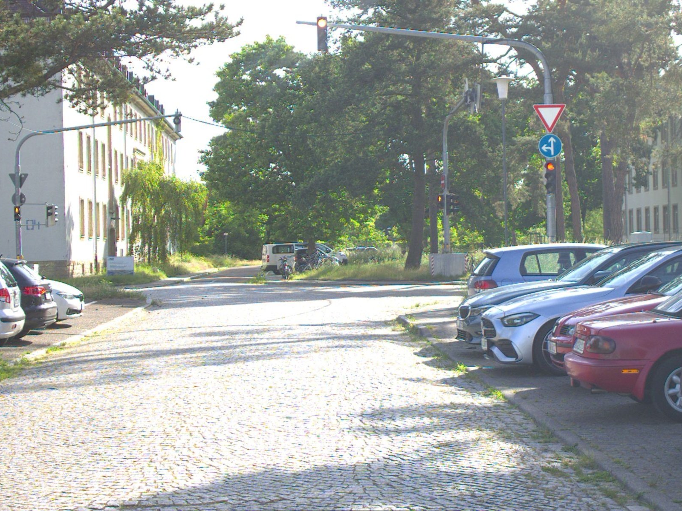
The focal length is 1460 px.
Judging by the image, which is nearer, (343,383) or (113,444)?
(113,444)

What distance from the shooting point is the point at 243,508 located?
28.0ft

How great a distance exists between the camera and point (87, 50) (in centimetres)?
3967

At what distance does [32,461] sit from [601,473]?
13.3ft

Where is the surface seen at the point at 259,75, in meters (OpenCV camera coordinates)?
(-4.40, -9.70, 78.90)

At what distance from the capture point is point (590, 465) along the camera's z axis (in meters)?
10.5

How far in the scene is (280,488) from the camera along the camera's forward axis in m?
9.21

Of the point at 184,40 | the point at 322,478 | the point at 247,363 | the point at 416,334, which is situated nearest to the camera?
the point at 322,478

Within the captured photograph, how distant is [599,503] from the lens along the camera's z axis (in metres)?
9.07

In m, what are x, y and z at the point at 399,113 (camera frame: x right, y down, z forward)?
(2.61, -6.31, 65.47)

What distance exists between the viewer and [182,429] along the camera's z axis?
467 inches

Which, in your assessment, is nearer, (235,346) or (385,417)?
(385,417)

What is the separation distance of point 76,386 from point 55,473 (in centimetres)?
645

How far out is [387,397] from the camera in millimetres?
14706

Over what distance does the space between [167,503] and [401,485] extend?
1.57m

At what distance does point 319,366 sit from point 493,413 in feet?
16.1

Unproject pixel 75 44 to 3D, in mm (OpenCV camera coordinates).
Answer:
(-7365, -5823, 40420)

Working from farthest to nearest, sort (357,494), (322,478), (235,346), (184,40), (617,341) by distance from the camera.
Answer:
(184,40), (235,346), (617,341), (322,478), (357,494)

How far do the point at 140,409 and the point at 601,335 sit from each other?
424 centimetres

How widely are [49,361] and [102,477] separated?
11815 millimetres

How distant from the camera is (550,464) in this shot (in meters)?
10.7

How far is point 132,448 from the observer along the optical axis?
11.0 meters

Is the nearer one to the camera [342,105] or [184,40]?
[184,40]
